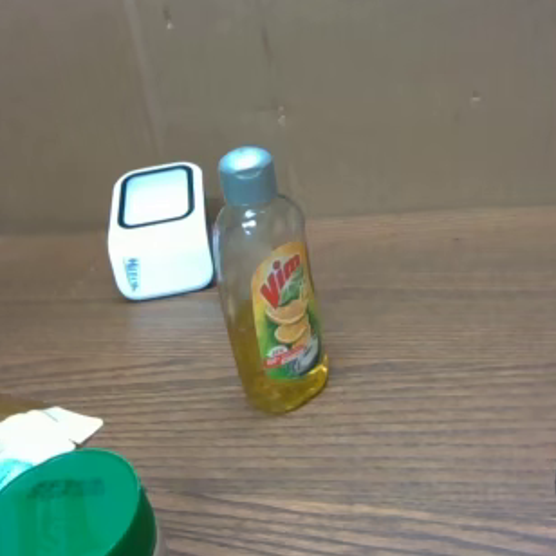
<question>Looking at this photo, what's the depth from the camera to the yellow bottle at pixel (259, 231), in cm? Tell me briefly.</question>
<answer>Depth: 33.0 centimeters.</answer>
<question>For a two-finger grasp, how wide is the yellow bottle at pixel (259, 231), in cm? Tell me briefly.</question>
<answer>About 5.5 centimeters across.</answer>
